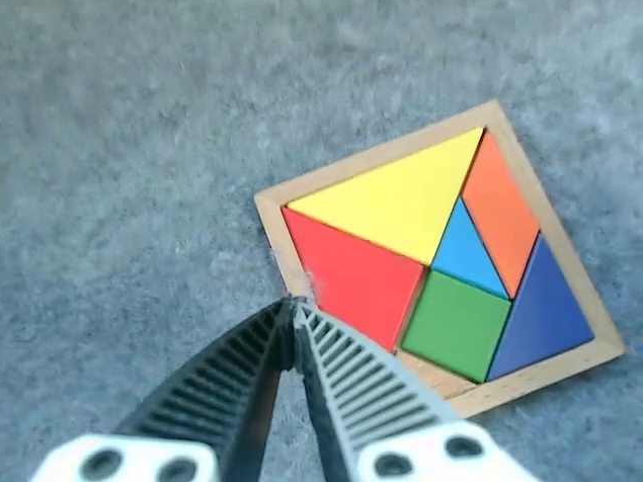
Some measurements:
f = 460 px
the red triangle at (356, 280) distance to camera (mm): 196
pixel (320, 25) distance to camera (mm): 235
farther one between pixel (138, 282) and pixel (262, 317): pixel (138, 282)
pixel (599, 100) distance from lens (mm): 217
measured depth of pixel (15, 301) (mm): 213
